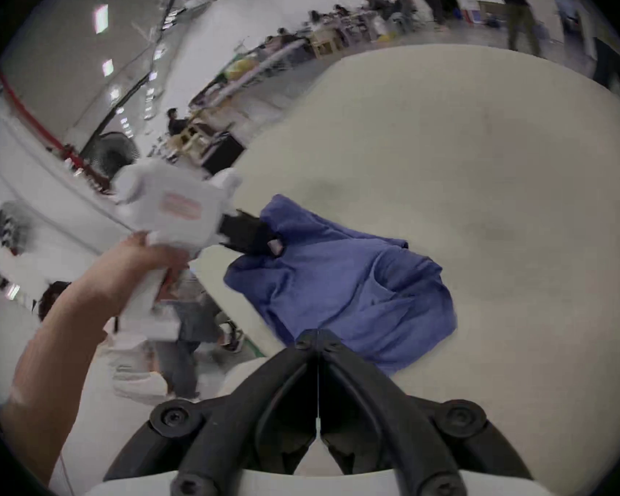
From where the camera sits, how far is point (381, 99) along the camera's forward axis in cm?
49.7

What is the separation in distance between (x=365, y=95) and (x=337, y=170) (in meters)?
0.379

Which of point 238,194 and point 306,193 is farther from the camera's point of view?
point 238,194

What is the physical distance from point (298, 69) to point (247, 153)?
5.175 metres

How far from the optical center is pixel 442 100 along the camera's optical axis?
370 mm

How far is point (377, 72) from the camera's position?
0.624 meters

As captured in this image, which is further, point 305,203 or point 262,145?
point 262,145

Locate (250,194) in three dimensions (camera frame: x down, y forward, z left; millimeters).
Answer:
(-159, 592, 180)

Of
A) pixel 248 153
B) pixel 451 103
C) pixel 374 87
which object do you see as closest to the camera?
pixel 451 103

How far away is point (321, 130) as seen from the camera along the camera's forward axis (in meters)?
0.568

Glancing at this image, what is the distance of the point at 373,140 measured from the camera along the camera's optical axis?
16.79 inches

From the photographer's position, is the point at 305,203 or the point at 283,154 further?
the point at 283,154

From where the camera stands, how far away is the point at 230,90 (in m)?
0.760

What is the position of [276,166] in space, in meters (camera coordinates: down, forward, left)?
(-0.245, 0.592, 0.103)

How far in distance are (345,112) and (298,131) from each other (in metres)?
0.180

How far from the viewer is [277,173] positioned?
567 millimetres

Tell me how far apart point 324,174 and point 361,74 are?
65.3cm

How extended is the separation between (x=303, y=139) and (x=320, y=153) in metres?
0.137

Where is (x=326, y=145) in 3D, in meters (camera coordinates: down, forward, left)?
(-0.276, 0.511, -0.044)

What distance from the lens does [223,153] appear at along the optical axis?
1545 millimetres

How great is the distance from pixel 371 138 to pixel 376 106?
17.4 centimetres

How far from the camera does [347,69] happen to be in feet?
2.603

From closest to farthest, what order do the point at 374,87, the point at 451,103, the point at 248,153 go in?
the point at 451,103 → the point at 374,87 → the point at 248,153
